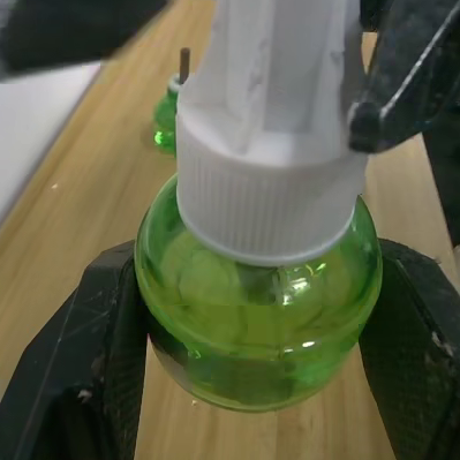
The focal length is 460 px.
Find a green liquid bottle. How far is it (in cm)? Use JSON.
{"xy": [257, 307], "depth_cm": 6.5}
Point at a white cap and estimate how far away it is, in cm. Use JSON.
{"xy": [271, 110], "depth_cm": 5.2}
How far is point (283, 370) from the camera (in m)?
0.070
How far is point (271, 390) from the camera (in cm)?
7.5
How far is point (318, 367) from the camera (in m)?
0.072
